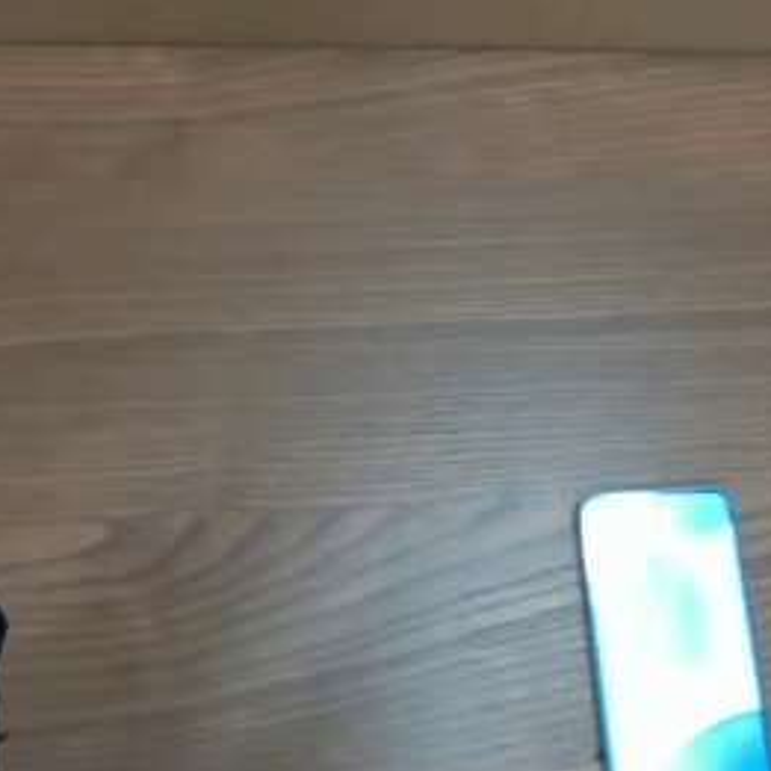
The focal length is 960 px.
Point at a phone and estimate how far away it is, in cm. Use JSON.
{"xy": [666, 580], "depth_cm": 44.5}
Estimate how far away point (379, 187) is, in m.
0.507
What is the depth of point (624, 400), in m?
0.483
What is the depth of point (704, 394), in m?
0.490
